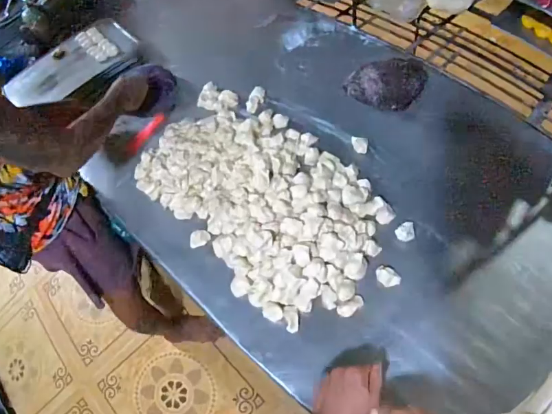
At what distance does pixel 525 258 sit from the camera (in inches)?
27.26

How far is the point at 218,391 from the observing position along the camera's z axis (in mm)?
1397

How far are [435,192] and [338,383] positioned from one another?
42.7 centimetres

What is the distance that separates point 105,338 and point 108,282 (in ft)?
2.314

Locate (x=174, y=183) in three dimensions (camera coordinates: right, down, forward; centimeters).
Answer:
(-21.2, -5.2, 86.8)

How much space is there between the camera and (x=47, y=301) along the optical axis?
5.428 ft

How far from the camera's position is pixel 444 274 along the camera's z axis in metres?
0.703

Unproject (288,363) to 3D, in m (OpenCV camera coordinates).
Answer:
(0.021, 0.266, 0.687)

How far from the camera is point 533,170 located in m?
0.785

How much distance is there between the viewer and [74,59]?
1115 mm

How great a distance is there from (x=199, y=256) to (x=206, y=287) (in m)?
0.066

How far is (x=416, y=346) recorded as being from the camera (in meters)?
0.646

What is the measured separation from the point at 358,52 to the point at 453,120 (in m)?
0.326

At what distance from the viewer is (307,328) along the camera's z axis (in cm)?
70.4

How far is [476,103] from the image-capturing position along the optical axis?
0.892m

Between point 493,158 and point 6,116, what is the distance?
0.916 meters

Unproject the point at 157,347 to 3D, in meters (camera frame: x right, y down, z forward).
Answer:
(-0.457, 0.528, 1.510)
